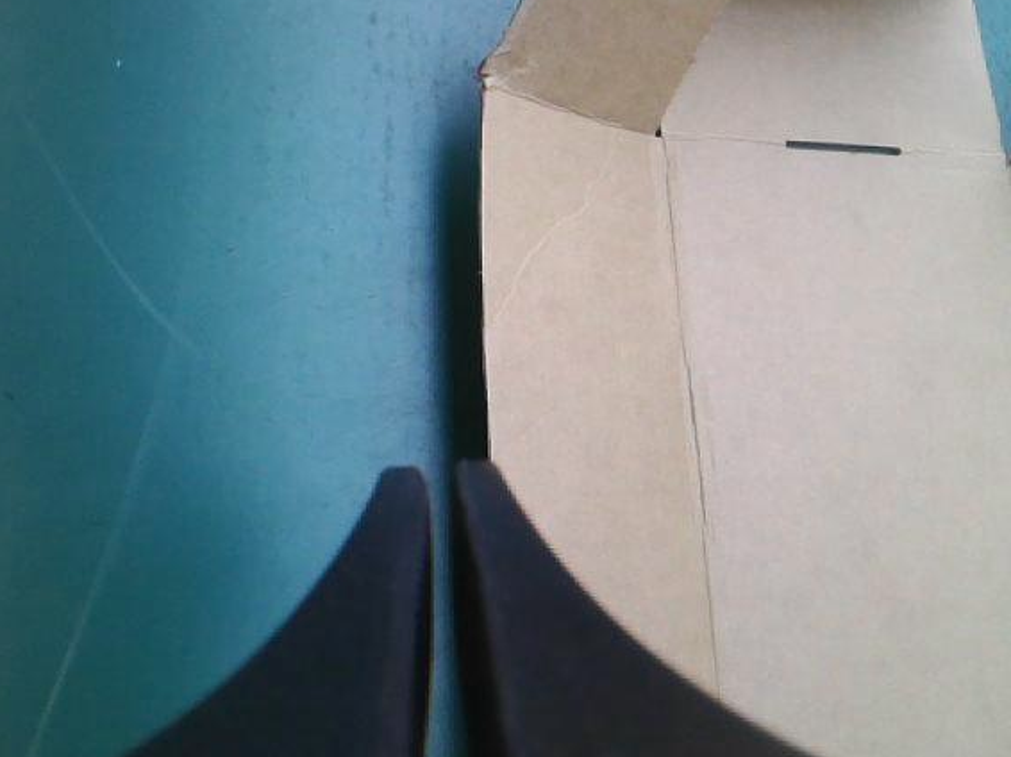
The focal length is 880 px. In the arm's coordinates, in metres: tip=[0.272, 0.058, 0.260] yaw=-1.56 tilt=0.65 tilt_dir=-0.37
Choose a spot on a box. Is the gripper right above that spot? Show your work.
Box: at (799, 450)
Spot straight below the gripper: (290, 520)
Error right in the picture ~ 0.201 m
Error up in the picture ~ 0.022 m
Picture right, in the arm's axes = (cos(yaw), sin(yaw)) = (cos(-1.56), sin(-1.56)) = (0.011, -1.000)
Picture up, in the arm's axes = (-sin(yaw), cos(yaw)) = (1.000, 0.011)
Move = error right * picture right + error up * picture up = 0.201 * (0.011, -1.000) + 0.022 * (1.000, 0.011) = (0.024, -0.201) m
Target = tip + move = (0.272, 0.058) + (0.024, -0.201) = (0.296, -0.143) m
Length of the move = sqrt(0.024**2 + (-0.201)**2) = 0.202 m
Lined up (within 0.02 m)? 0.202 >= 0.02, so no
